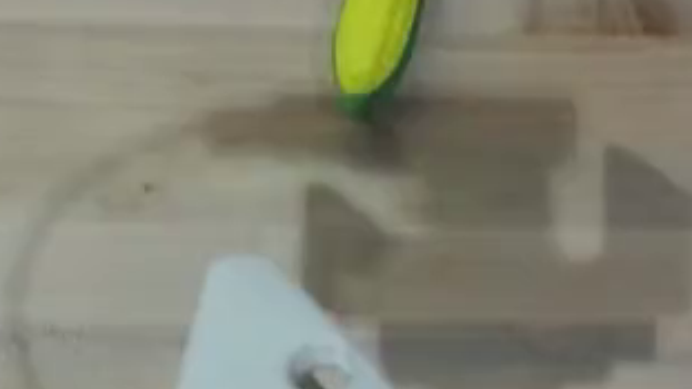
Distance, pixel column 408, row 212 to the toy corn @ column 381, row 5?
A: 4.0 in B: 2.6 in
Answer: A
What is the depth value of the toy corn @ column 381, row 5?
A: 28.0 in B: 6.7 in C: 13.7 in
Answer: C
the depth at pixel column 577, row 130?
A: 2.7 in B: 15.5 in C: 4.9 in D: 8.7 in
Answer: B
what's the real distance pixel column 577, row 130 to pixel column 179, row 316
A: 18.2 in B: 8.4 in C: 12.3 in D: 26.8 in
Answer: B
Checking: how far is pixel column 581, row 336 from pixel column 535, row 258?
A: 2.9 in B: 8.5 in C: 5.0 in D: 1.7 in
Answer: D
